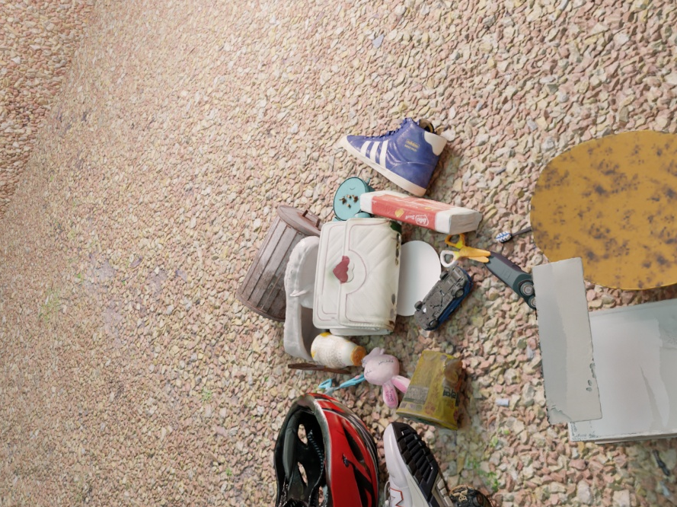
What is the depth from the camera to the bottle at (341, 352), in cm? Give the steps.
Edges: (311, 344), (362, 361)
True span across the line of sight ≈ 9.7 cm
Apparent span = √((362 − 311)² + (361 − 344)²) = 54 px
Focal length ≈ 700 px
Distance = focal length × true span ÷ apparent span = 700 × 9.7 ÷ 54 = 125.7 cm
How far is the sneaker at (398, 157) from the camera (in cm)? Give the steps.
Edges: (340, 140), (426, 190)
True span across the line of sight ≈ 18.1 cm
Apparent span = √((426 − 340)² + (190 − 140)²) = 99 px
Distance = focal length × true span ÷ apparent span = 700 × 18.1 ÷ 99 = 128.0 cm
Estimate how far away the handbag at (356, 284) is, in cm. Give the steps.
Edges: (356, 218), (356, 335)
True span across the line of sight ≈ 20.6 cm
Apparent span = 335 − 218 = 117 px
Distance = focal length × true span ÷ apparent span = 700 × 20.6 ÷ 117 = 123.2 cm
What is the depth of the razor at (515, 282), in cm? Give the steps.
Edges: (485, 263), (535, 308)
True span across the line of sight ≈ 10.4 cm
Apparent span = √((535 − 485)² + (308 − 263)²) = 67 px
Distance = focal length × true span ÷ apparent span = 700 × 10.4 ÷ 67 = 108.7 cm
